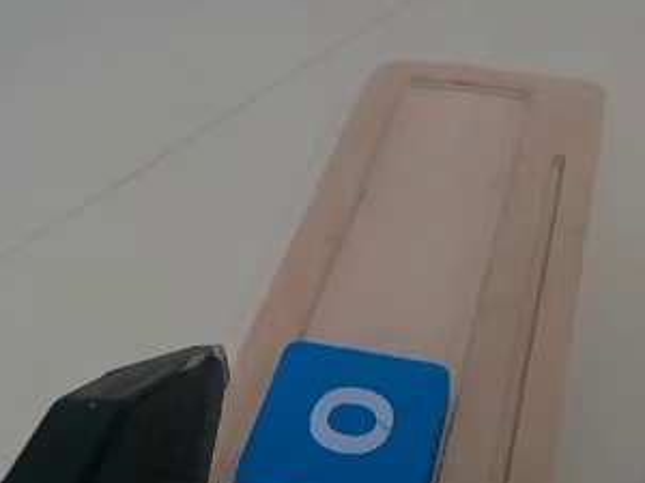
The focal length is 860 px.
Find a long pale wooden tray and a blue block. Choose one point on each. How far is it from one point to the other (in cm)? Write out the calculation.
Long pale wooden tray: at (437, 247), depth ≈ 18.7 cm
Blue block: at (347, 432), depth ≈ 13.8 cm
Gap in the image plane ≈ 3.6 cm
Depth gap = 18.7 − 13.8 = 4.9 cm
Distance = √(gap in the image plane² + depth gap²) = √(3.6² + 4.9²) = 6.1 cm
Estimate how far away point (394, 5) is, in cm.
26.1
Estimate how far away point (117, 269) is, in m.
0.185
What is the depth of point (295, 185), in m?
0.203
